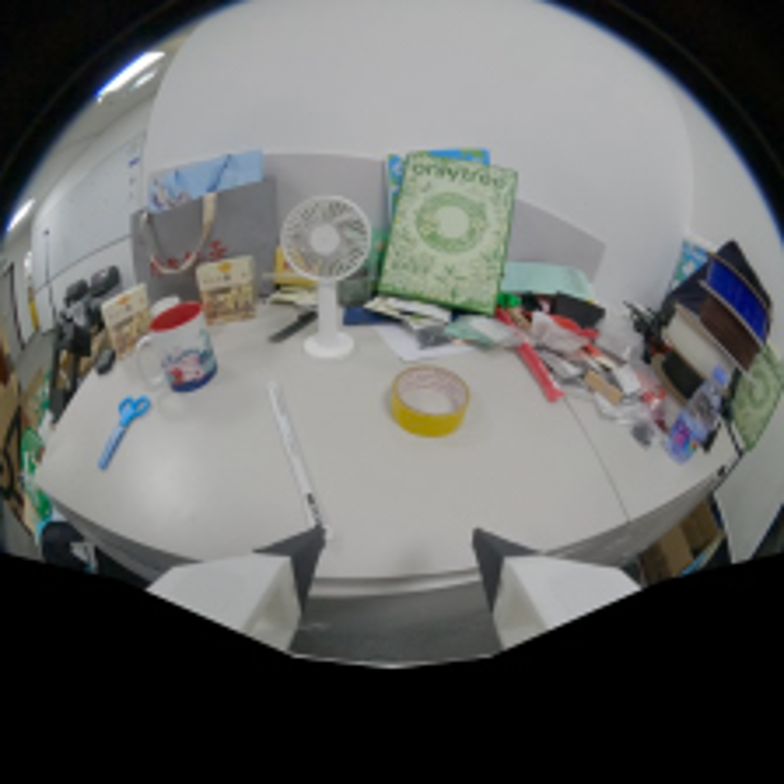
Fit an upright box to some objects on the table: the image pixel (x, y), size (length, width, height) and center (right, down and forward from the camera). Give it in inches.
- yellow tape roll: [428, 400], [3.7, 3.3, 1.2], [1.6, 0.3, 13.2] in

